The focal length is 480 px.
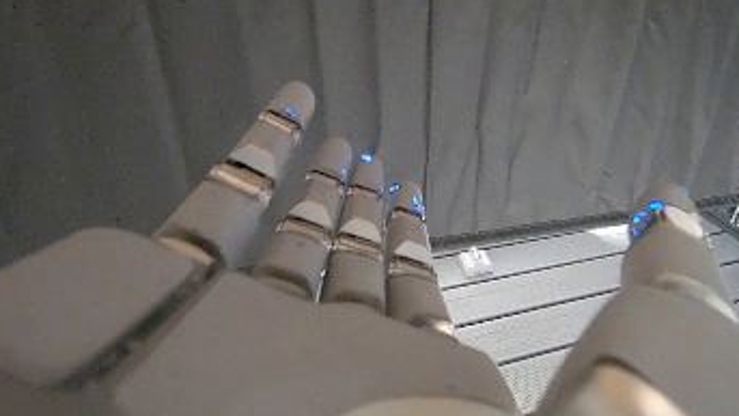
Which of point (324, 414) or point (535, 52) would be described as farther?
point (535, 52)

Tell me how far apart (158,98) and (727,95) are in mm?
1004

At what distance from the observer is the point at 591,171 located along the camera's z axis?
883 mm

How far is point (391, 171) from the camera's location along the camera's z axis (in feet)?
2.63

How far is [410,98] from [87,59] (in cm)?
42.5

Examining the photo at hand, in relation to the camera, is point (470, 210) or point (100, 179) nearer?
point (100, 179)

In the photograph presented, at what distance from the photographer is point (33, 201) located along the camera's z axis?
0.71 metres

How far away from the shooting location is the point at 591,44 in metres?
0.77

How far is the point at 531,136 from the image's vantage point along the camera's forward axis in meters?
0.83

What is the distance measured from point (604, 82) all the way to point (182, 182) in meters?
0.71

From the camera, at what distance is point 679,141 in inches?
35.07

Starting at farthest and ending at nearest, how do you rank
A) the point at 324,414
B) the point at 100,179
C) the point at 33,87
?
the point at 100,179
the point at 33,87
the point at 324,414

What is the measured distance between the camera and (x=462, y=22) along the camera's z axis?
28.12 inches

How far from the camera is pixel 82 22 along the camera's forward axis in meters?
0.63

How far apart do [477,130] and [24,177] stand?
0.64 meters

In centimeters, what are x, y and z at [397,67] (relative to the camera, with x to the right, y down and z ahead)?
(4.7, -19.8, 72.7)

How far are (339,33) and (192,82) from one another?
8.13 inches

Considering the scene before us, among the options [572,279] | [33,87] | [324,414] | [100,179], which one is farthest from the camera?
[572,279]

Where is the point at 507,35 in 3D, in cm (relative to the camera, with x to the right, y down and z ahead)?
(22.3, -25.4, 73.6)

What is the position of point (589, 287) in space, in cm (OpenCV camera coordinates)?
(88.8, 29.5, 184.0)

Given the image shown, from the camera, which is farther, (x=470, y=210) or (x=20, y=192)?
(x=470, y=210)

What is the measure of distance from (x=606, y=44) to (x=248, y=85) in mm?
585

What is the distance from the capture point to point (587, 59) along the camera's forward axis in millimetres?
778
